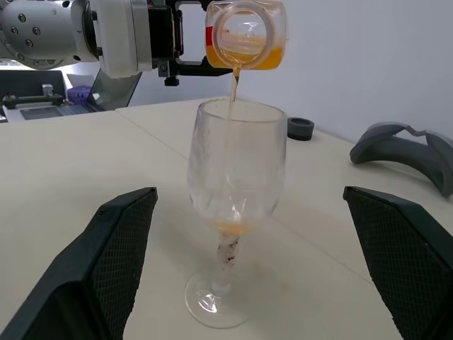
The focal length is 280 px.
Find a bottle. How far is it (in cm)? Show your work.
Location: (245, 30)
Edges: (206, 35), (285, 35)
Size in pixels = 285 - 206 = 79 px
Physical size ≈ 5.8 cm
Depth = focal length × physical size / size in pixels = 280 × 5.8 / 79 = 20.6 cm
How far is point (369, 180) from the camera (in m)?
0.50
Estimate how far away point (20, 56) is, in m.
0.24
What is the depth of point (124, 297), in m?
0.07
